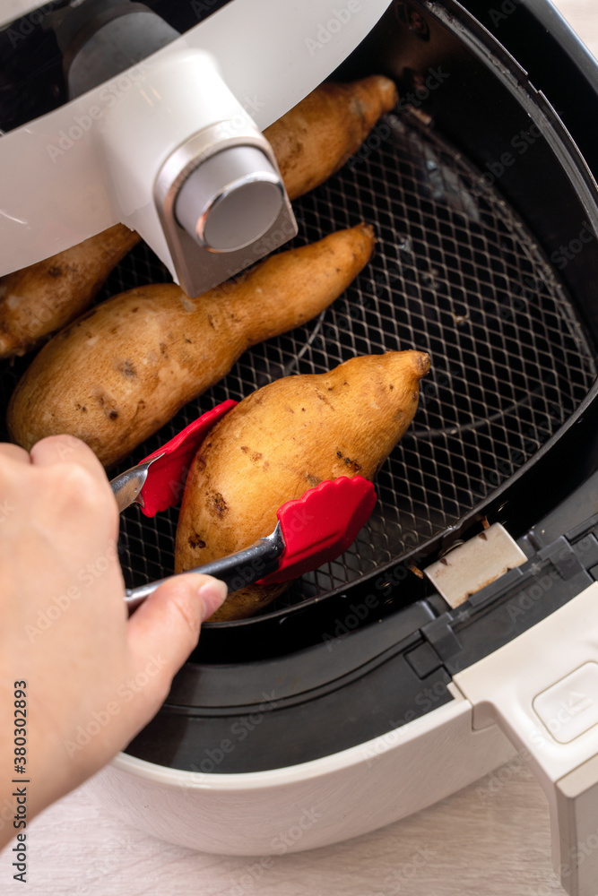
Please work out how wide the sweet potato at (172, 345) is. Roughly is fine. 5 cm
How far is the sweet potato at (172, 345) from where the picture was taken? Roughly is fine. 46 cm
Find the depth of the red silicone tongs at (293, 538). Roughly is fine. 41 cm
